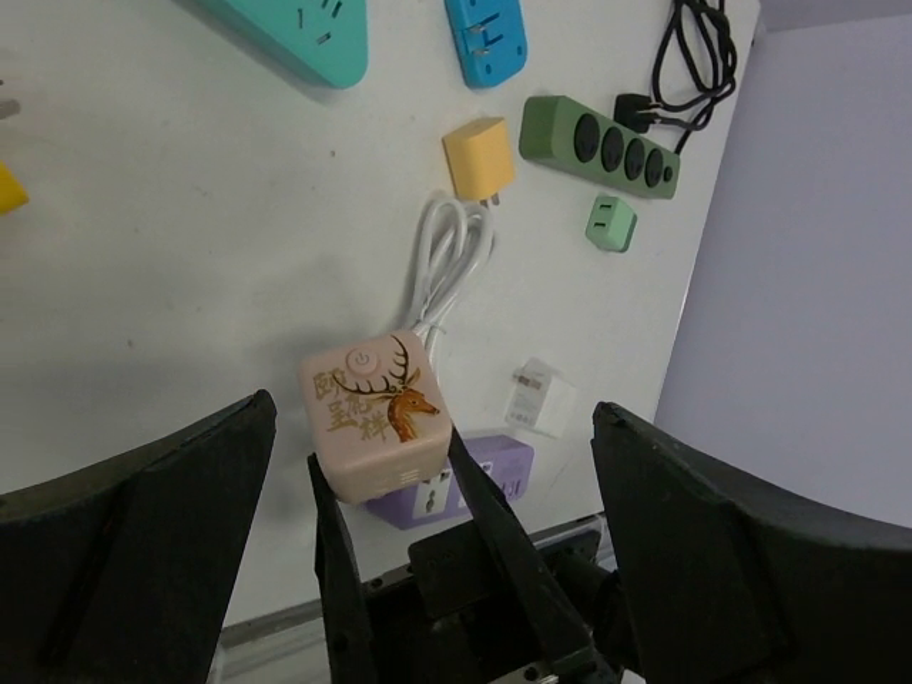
The blue plug at column 489, row 29 closer than 0.2 m to the fingertips?
nope
